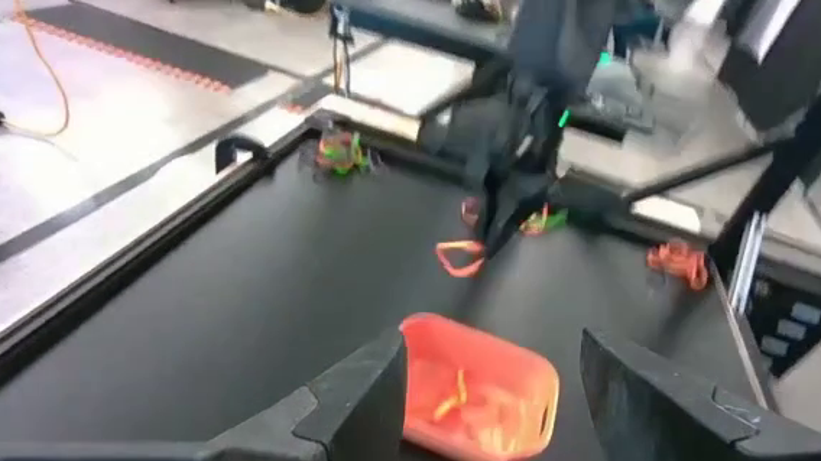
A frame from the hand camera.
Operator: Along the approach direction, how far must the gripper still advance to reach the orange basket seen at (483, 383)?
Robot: 0.302 m
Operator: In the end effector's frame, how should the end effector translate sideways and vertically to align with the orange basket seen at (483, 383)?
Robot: 0.019 m to the right, 0.215 m down
